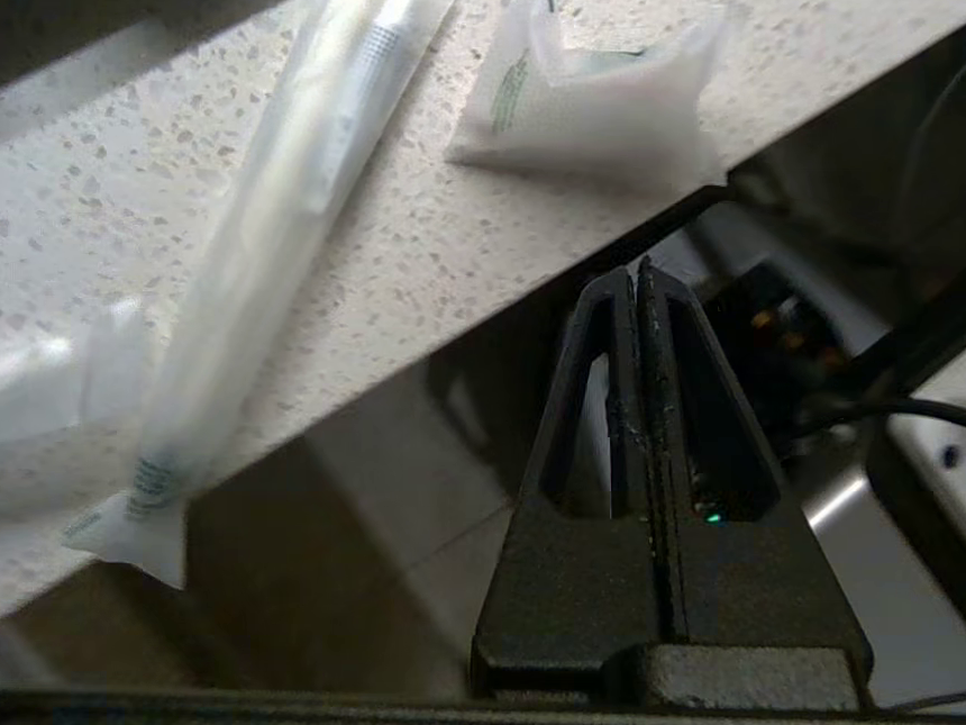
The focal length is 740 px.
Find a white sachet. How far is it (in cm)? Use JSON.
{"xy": [591, 118], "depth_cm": 24.9}
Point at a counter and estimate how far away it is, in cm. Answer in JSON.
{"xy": [485, 219], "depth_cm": 24.8}
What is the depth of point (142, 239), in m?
0.225
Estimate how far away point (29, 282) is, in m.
0.220
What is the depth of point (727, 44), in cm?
25.8
